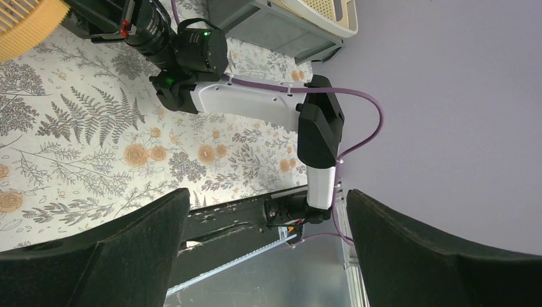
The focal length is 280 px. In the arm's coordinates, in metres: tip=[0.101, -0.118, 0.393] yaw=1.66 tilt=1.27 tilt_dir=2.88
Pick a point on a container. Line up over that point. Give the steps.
Container: at (25, 25)
Spot straight below the gripper: (80, 210)
Error right in the image: about -0.105 m
Error up in the image: about 0.150 m
Image right, in the arm's axes = (cos(yaw), sin(yaw)) = (cos(1.66), sin(1.66)) = (-0.089, 0.996)
Image up, in the arm's axes = (-sin(yaw), cos(yaw)) = (-0.996, -0.089)
Move = error right * image right + error up * image up = -0.105 * (-0.089, 0.996) + 0.150 * (-0.996, -0.089) = (-0.140, -0.118) m
Target = tip + move = (0.101, -0.118) + (-0.140, -0.118) = (-0.039, -0.236) m
Length of the move = sqrt((-0.140)^2 + (-0.118)^2) = 0.183 m
Already lined up (within 0.02 m)? 0.183 >= 0.02, so no
